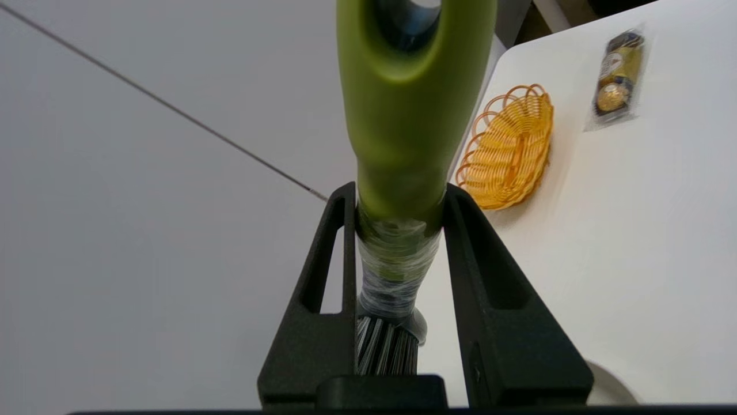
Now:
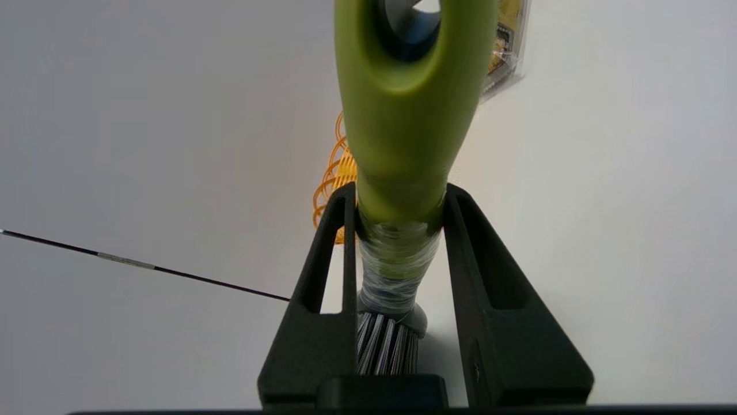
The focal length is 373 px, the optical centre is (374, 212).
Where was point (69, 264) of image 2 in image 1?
[294, 194]
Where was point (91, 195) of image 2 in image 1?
[312, 147]
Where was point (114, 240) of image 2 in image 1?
[320, 182]
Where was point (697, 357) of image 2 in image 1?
out of view
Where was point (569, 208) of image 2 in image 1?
[671, 204]
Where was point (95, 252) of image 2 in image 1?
[308, 189]
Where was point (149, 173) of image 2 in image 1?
[345, 138]
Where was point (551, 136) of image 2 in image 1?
[659, 159]
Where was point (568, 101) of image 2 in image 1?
[674, 139]
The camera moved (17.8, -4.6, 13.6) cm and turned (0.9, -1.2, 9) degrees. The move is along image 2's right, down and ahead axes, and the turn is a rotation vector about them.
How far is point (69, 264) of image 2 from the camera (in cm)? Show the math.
Same point in image 1: (294, 194)
Lens distortion: small
Corrected for the turn = (294, 194) rotated by (-0.9, 1.2, -9) degrees = (301, 212)
Shift in x = 301 - 69 = 232 px
Pixels from centre = 301 - 374 = -73 px
Depth = (focal length * move right - pixels from centre * move ahead) / shift = (373 * 17.8 - (-73) * 13.6) / 232 = (6639.4 - (-992.8)) / 232 = 7632.2 / 232 = 32.9 cm
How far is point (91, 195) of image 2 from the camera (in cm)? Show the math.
Same point in image 1: (312, 147)
Lens distortion: small
Corrected for the turn = (312, 147) rotated by (-0.9, 1.2, -9) degrees = (311, 163)
Shift in x = 311 - 91 = 220 px
Pixels from centre = 311 - 374 = -63 px
Depth = (focal length * move right - pixels from centre * move ahead) / shift = (373 * 17.8 - (-63) * 13.6) / 220 = (6639.4 - (-856.8)) / 220 = 7496.2 / 220 = 34.1 cm
